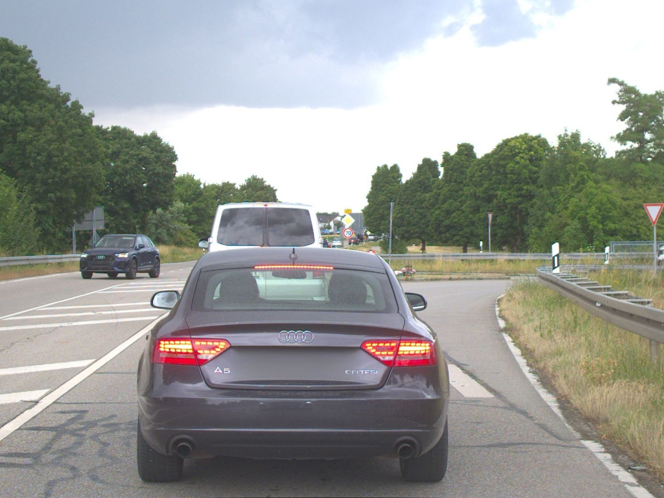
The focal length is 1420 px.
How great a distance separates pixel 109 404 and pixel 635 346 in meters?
5.45

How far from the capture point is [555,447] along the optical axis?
10.1m

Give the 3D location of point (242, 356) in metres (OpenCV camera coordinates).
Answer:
(-0.48, 0.56, 7.51)

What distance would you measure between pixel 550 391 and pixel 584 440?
334cm

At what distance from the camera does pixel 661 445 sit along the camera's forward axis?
362 inches

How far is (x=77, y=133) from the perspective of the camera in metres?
73.1

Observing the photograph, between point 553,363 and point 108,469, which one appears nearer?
point 108,469

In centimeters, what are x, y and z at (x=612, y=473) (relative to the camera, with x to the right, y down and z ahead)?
(178, 141, 904)

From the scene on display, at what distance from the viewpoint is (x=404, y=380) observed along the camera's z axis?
753 centimetres

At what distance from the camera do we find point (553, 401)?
42.6ft

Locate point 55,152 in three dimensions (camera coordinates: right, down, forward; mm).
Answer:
(-13871, -4826, 71227)

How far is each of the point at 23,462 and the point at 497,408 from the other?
464 centimetres

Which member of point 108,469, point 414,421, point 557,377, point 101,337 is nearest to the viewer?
point 414,421

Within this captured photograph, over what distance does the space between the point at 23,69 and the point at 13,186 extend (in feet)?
49.3

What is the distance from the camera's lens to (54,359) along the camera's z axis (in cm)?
1674

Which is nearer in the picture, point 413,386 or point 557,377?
point 413,386

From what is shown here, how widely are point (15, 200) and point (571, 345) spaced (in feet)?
152

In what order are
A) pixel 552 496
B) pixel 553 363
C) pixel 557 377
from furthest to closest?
1. pixel 553 363
2. pixel 557 377
3. pixel 552 496

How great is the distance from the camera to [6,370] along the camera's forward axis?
50.2ft

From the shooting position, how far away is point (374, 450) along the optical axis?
7.45m

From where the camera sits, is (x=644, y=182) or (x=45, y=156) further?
(x=644, y=182)

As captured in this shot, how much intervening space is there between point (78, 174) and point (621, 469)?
64.3m

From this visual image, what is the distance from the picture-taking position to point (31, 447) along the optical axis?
9900 millimetres
